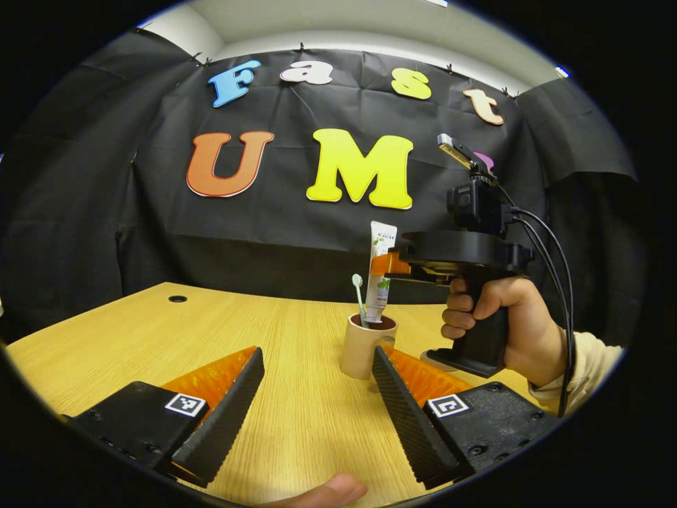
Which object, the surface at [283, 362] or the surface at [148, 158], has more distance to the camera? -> The surface at [148, 158]
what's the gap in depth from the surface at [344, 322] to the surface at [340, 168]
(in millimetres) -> Approximately 156 mm
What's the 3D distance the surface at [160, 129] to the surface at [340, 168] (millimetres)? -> Approximately 718 mm
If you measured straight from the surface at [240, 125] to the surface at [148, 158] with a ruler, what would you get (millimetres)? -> Approximately 368 mm
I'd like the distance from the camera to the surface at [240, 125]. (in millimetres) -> Approximately 631 mm
